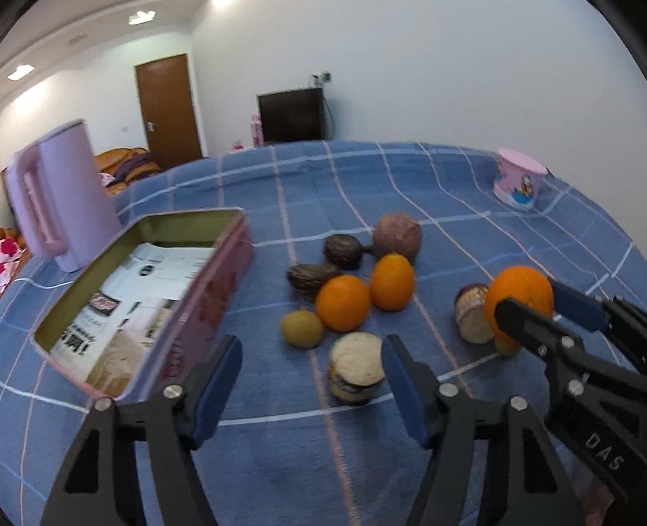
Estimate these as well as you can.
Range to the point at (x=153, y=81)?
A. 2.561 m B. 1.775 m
A. 2.561 m

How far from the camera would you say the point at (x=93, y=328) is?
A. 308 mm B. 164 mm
B. 164 mm

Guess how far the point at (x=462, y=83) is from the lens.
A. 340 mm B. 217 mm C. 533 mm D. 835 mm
D. 835 mm

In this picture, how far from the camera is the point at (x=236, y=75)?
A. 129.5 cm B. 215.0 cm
B. 215.0 cm

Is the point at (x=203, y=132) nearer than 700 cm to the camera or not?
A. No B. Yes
B. Yes

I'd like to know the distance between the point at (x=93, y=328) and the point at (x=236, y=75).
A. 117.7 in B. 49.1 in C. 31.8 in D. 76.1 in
A. 117.7 in

